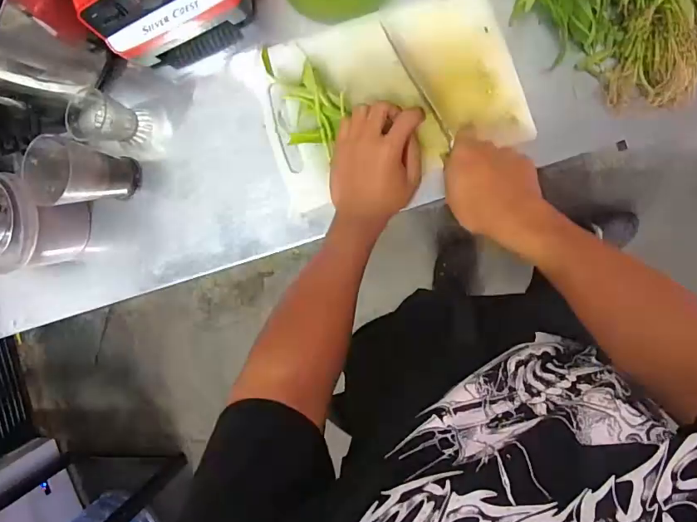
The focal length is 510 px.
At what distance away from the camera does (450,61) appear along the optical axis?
566 millimetres

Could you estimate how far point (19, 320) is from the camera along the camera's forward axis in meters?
0.706

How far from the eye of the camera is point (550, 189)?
1.341 metres

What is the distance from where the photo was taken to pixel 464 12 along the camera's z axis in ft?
1.797

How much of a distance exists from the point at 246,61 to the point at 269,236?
0.226m

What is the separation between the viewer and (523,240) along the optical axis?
0.426 meters

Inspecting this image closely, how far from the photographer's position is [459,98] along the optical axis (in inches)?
22.41

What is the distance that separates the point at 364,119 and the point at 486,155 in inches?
5.72

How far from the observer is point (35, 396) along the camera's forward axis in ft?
5.081

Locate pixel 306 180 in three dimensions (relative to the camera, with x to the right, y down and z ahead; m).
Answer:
(-0.051, -0.096, 0.611)

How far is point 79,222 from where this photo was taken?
0.615 metres

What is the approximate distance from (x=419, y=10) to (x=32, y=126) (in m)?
0.523

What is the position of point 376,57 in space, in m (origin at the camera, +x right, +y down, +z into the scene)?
(0.030, -0.241, 0.571)

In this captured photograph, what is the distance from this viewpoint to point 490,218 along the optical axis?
445mm

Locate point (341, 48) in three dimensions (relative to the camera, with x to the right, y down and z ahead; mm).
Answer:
(-12, -253, 574)
